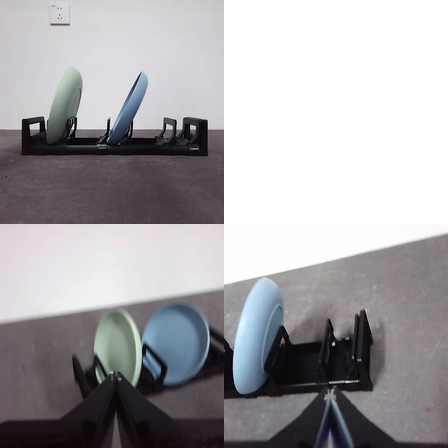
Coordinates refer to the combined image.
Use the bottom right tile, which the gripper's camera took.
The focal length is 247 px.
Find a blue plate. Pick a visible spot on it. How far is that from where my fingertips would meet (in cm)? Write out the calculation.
Where the fingertips would meet: pixel (330, 393), depth ≈ 13.4 cm
Blue plate: pixel (259, 336), depth ≈ 34.9 cm
Forward = object depth − fingertip depth = 34.9 − 13.4 = 21.5 cm
Right of the fingertips ≈ -10.1 cm
Down from the fingertips ≈ -4.0 cm
Total distance = √(forward² + right² + down²) = √(21.5² + (-10.1)² + (-4.0)²) = 24.1 cm
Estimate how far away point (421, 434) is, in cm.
33.4
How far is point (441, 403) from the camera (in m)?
0.355
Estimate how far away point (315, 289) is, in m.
0.680
